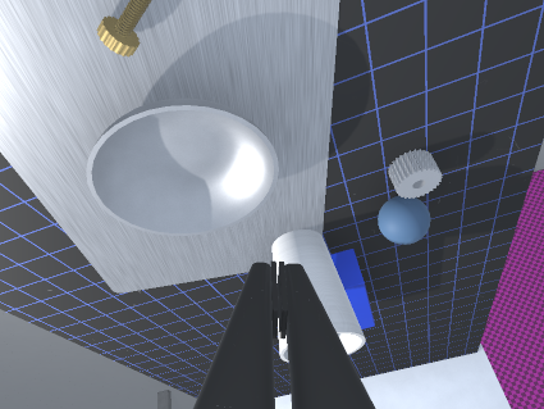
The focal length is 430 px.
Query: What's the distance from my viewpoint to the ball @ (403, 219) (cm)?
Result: 33.6
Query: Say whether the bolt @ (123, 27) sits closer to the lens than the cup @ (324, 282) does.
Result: Yes.
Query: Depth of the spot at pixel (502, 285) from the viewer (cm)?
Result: 148.4
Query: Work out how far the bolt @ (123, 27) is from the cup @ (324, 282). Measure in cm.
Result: 23.0
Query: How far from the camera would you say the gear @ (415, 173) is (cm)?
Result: 31.1
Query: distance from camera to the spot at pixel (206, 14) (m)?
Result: 0.213
